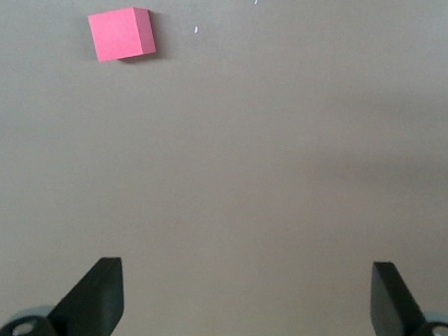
| the pink block at pixel (121, 31) width (real) | 0.074 m. |
| depth of the pink block at pixel (121, 31) | 0.532 m. |
